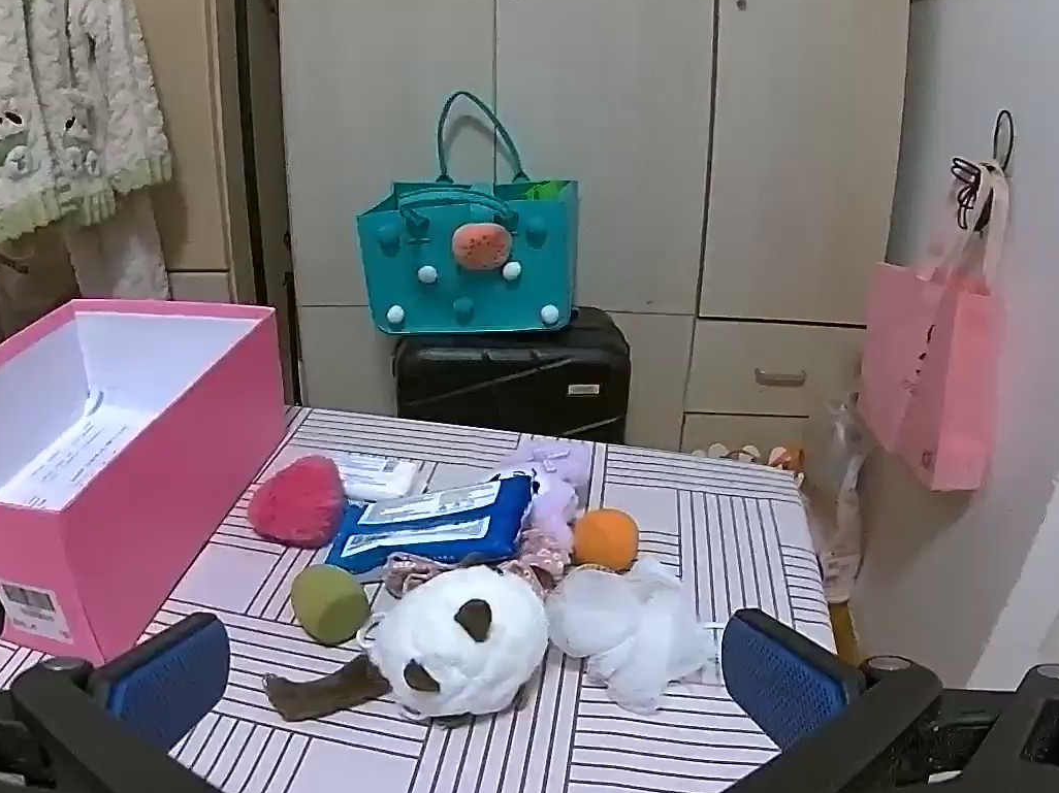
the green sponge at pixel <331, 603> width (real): 4.4 cm
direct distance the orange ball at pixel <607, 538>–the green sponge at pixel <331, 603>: 16.5 cm
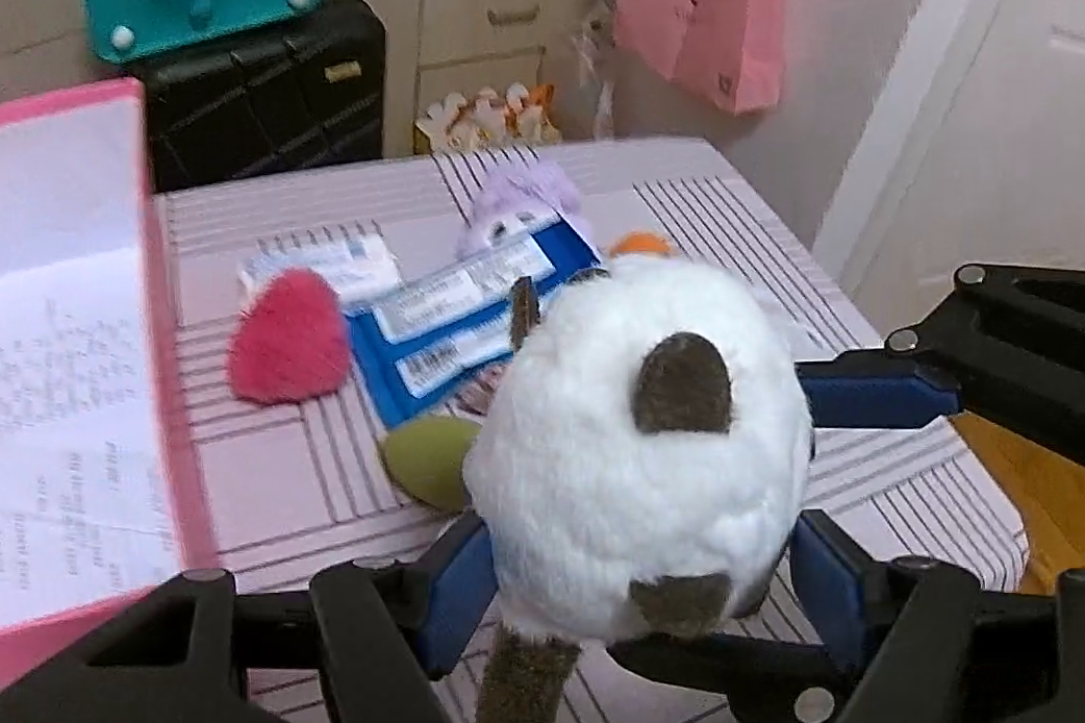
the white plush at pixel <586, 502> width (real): 6.3 cm
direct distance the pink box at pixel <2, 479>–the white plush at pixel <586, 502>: 31.2 cm
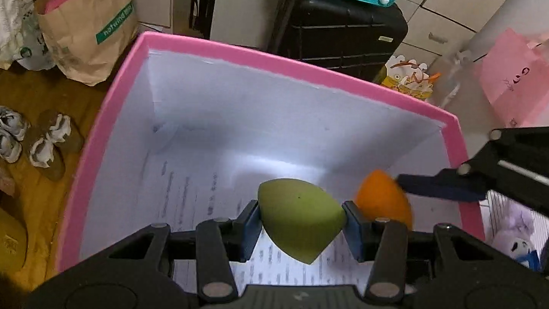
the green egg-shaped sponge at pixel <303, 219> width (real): 4.5 cm
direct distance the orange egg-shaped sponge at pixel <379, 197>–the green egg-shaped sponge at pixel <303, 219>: 5.8 cm
